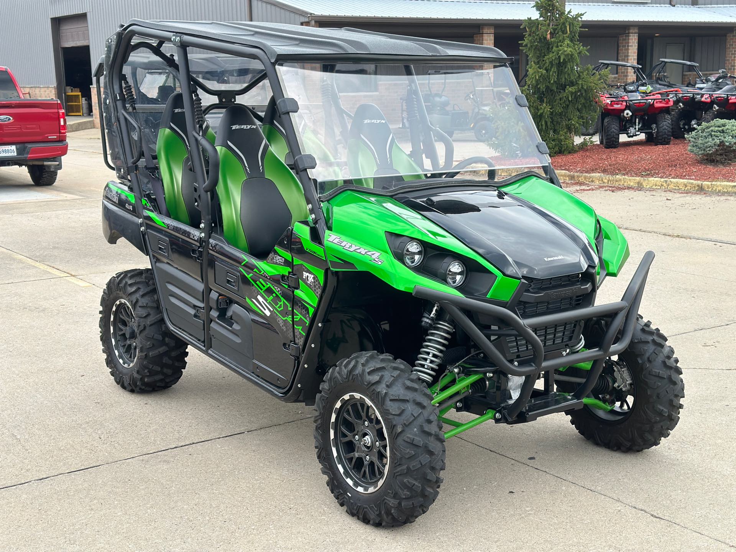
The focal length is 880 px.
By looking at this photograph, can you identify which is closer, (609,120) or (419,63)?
(419,63)

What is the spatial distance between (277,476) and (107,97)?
2.70 metres

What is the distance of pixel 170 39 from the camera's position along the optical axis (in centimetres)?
451

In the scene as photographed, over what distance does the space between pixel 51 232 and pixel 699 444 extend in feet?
28.7

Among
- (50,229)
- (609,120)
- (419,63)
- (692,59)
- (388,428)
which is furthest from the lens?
(692,59)

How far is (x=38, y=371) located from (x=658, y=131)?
611 inches

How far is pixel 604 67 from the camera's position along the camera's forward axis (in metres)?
19.4

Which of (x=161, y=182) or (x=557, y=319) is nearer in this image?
(x=557, y=319)

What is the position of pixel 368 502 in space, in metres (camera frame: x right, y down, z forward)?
(0.00, 0.93, 3.61)

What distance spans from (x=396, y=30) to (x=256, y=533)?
22382 mm

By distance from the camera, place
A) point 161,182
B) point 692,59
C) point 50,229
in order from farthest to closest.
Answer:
point 692,59, point 50,229, point 161,182

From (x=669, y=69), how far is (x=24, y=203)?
27.2 meters

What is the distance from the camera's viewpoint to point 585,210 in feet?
13.4

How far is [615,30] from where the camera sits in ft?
94.0

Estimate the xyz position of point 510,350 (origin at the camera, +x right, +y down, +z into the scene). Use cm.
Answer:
(58, 30, 355)

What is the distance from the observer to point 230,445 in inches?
179

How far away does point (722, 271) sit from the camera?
8.23 meters

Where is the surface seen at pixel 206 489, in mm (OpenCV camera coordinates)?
(-739, 980, 4016)

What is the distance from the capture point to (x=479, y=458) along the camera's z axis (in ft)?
14.3

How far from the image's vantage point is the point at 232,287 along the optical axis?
14.3 ft

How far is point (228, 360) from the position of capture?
4.50 meters

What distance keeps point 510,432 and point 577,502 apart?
0.88 m
